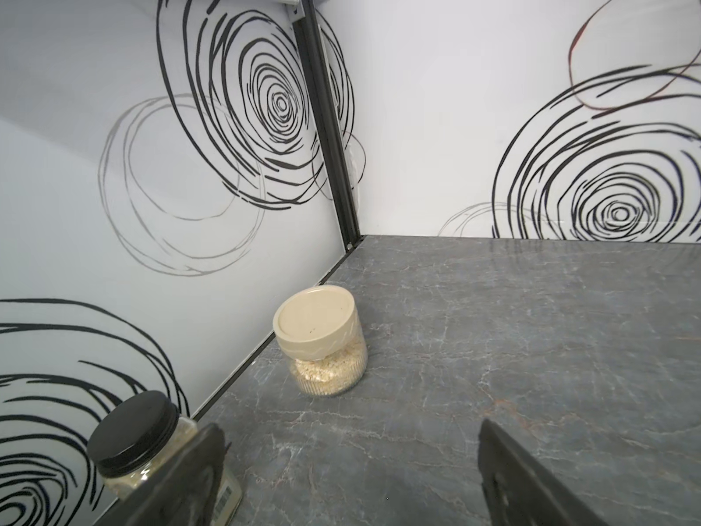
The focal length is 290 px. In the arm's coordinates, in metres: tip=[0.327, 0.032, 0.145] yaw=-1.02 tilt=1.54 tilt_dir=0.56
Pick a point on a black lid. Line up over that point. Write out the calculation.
Black lid: pixel (137, 433)
Going straight down, the gripper lands: below the picture
Error right in the picture: about -0.127 m
Error up in the picture: about 0.045 m
Picture right, in the arm's axes = (cos(yaw), sin(yaw)) = (cos(-1.02), sin(-1.02)) = (0.523, -0.852)
Picture up, in the arm's axes = (-sin(yaw), cos(yaw)) = (0.852, 0.523)
Move = error right * picture right + error up * picture up = -0.127 * (0.523, -0.852) + 0.045 * (0.852, 0.523) = (-0.028, 0.132) m
Goal = tip + move = (0.327, 0.032) + (-0.028, 0.132) = (0.299, 0.164) m
Distance to move = sqrt((-0.028)^2 + 0.132^2) = 0.135 m
Lined up to begin with (within 0.02 m)? 0.135 >= 0.02, so no
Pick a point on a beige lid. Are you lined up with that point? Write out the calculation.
Beige lid: pixel (321, 339)
Going straight down, the gripper lands: below the picture
Error right in the picture: about -0.037 m
Error up in the picture: about 0.132 m
Picture right, in the arm's axes = (cos(yaw), sin(yaw)) = (cos(-1.02), sin(-1.02)) = (0.523, -0.852)
Picture up, in the arm's axes = (-sin(yaw), cos(yaw)) = (0.852, 0.523)
Move = error right * picture right + error up * picture up = -0.037 * (0.523, -0.852) + 0.132 * (0.852, 0.523) = (0.093, 0.101) m
Goal = tip + move = (0.327, 0.032) + (0.093, 0.101) = (0.420, 0.133) m
Distance to move = sqrt(0.093^2 + 0.101^2) = 0.137 m
Lined up (within 0.02 m)? 0.137 >= 0.02, so no
